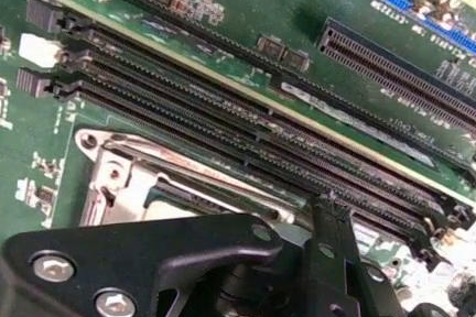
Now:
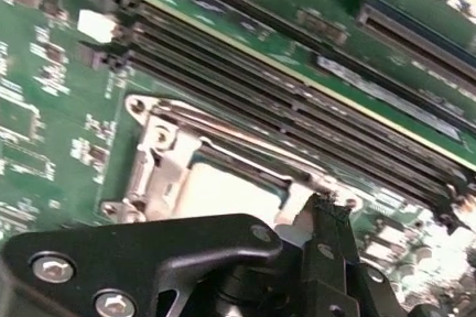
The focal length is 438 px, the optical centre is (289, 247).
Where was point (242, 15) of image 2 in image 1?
[199, 40]
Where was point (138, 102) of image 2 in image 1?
[89, 137]
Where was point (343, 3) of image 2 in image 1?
[305, 30]
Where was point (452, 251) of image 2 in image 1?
[433, 291]
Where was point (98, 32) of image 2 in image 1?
[40, 57]
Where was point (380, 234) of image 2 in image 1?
hidden
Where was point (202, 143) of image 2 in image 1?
[158, 180]
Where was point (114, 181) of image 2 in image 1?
[63, 224]
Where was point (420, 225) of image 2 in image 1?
[397, 263]
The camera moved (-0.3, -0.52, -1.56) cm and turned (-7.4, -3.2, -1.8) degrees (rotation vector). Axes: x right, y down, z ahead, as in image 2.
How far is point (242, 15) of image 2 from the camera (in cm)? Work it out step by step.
In image 1: (199, 40)
Lens distortion: small
Without the rotation = (199, 40) rotated by (7.4, 3.2, 1.8) degrees = (226, -34)
Shift in y = -34 - 15 = -49 px
Pixels from centre = -34 - 247 = -281 px
Depth = (focal length × move down - pixels from centre × move ahead) / shift = (438 × (-0.52) - (-281) × (-1.56)) / (-49) = (-227.76 - 438.36) / (-49) = -666.12 / (-49) = 13.6 cm
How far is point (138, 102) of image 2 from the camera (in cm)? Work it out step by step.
In image 1: (89, 137)
Lens distortion: small
Without the rotation = (89, 137) rotated by (7.4, 3.2, 1.8) degrees = (115, 72)
Shift in y = 72 - 102 = -30 px
Pixels from centre = 72 - 247 = -175 px
Depth = (focal length × move down - pixels from centre × move ahead) / shift = (438 × (-0.52) - (-175) × (-1.56)) / (-30) = (-227.76 - 273) / (-30) = -500.76 / (-30) = 16.7 cm
